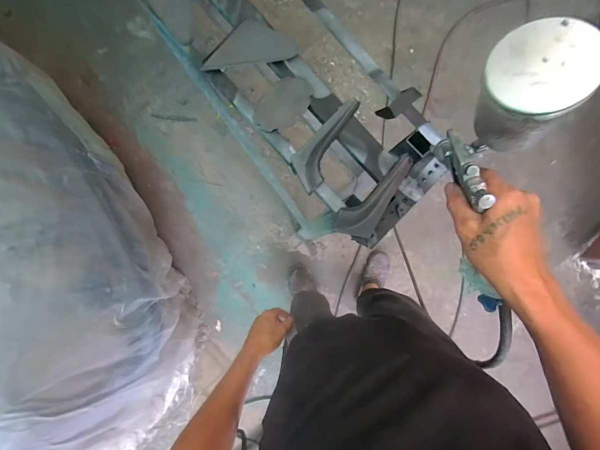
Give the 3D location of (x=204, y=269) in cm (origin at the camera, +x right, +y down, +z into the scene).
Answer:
(-41.0, 19.3, 128.1)

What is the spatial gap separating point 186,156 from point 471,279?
1.182 metres

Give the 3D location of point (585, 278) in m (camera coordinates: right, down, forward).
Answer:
(1.267, 0.237, 1.323)

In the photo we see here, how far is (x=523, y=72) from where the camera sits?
0.236m

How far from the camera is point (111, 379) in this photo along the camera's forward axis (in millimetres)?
709

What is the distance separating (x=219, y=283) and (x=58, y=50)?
112.6 centimetres

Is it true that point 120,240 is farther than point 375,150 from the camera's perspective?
Yes

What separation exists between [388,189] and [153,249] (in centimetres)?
72.6

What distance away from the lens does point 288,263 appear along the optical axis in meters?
1.296

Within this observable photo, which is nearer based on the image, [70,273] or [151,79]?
[70,273]

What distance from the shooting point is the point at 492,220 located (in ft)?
0.973

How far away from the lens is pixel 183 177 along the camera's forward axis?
4.120 feet

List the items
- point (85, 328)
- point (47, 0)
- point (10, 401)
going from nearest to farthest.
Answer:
point (10, 401)
point (85, 328)
point (47, 0)

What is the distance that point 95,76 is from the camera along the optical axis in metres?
1.197

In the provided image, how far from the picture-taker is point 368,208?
583 mm

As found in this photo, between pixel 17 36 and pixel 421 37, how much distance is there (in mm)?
1655

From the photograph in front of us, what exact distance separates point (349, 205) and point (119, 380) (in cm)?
70.7

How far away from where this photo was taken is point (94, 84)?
3.919ft

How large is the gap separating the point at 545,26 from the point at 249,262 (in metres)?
1.181

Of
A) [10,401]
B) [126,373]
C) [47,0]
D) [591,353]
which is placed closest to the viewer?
[591,353]

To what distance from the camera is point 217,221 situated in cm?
128.3

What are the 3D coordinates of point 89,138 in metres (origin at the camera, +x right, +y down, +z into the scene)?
(-0.630, -0.261, 0.893)

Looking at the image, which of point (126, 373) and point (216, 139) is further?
point (216, 139)
